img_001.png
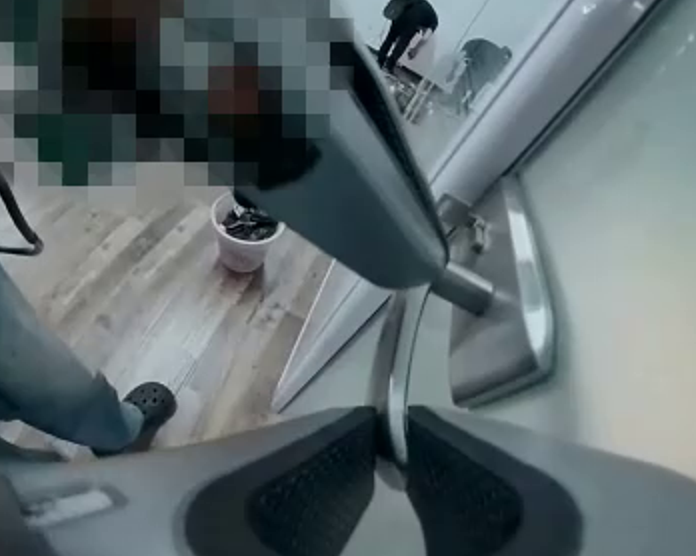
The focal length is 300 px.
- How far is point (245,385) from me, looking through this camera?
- around 99.4cm
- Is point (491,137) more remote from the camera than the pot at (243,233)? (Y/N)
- N
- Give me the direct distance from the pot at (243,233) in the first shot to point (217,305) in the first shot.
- around 27.7cm
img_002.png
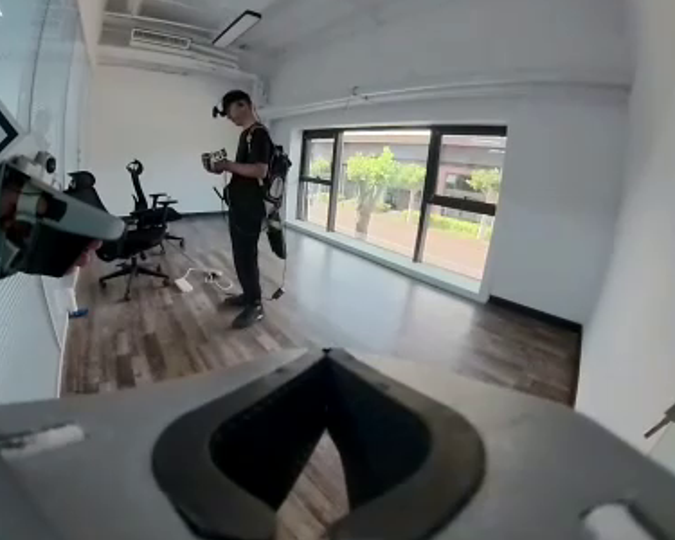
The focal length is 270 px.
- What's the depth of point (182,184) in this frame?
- around 426.8cm
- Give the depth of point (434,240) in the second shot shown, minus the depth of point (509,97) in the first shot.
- 296.8cm
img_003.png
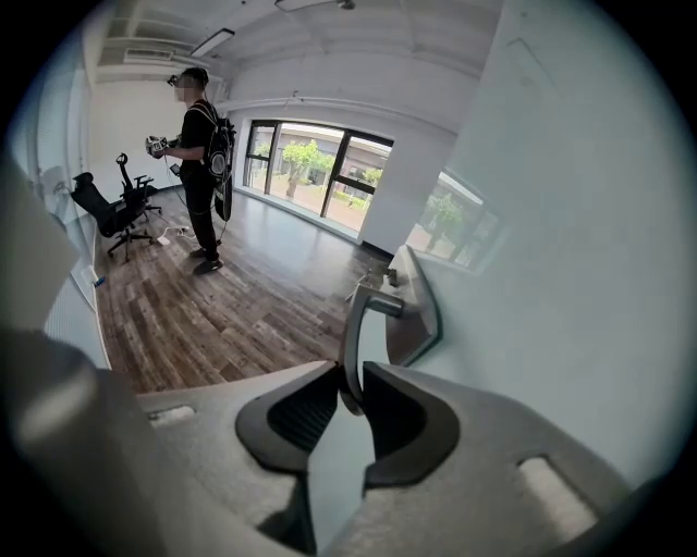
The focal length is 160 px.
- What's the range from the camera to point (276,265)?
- around 171.5cm
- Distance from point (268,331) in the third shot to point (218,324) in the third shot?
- around 39.6cm
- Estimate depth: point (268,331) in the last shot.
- around 115.7cm
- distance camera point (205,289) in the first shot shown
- around 109.3cm
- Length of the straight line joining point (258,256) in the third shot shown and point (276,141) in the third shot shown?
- around 274.8cm
